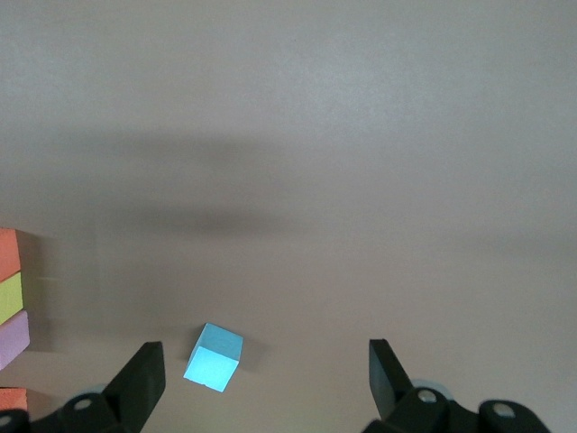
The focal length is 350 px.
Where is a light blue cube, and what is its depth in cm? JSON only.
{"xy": [213, 363], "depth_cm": 48.5}
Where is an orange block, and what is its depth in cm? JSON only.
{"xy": [9, 244], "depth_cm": 47.4}
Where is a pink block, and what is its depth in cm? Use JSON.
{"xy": [14, 337], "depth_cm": 49.9}
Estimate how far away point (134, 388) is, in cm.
12.1
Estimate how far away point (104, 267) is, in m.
0.502
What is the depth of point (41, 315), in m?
0.522
